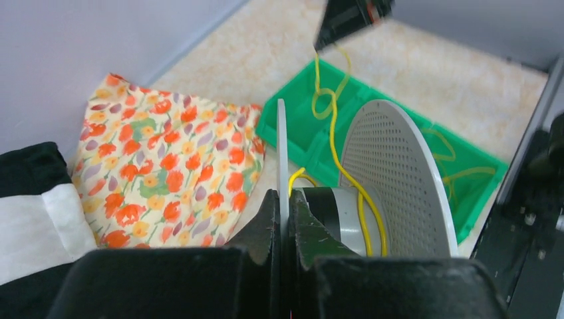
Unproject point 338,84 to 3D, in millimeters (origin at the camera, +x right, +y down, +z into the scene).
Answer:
(96, -140, 537)

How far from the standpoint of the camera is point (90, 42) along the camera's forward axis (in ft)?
1.777

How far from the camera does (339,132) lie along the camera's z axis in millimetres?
482

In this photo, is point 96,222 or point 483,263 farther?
point 96,222

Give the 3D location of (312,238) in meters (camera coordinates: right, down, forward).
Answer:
(0.008, 0.023, 0.085)

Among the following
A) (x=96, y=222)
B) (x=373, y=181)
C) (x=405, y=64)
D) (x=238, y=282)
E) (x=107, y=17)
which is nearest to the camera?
(x=238, y=282)

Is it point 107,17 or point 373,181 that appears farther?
point 107,17

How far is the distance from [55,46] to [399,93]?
648 mm

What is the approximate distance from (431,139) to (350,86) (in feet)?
0.543

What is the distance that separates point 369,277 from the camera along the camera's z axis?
0.035 meters

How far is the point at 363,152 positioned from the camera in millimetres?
192

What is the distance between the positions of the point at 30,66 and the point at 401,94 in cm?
68.1

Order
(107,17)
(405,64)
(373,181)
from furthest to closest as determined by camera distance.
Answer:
(405,64)
(107,17)
(373,181)

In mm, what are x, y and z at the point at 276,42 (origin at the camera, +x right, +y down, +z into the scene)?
(-25, -280, 688)

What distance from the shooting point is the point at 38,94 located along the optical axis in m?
0.514

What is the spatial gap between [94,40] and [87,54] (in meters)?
0.031

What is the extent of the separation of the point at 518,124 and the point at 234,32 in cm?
64.7

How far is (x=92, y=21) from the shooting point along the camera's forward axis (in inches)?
20.74

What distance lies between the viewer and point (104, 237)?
1.529ft

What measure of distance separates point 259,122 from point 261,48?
25.3 centimetres

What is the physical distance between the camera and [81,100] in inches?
22.90

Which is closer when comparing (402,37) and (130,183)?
(130,183)

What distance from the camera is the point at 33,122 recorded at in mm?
531
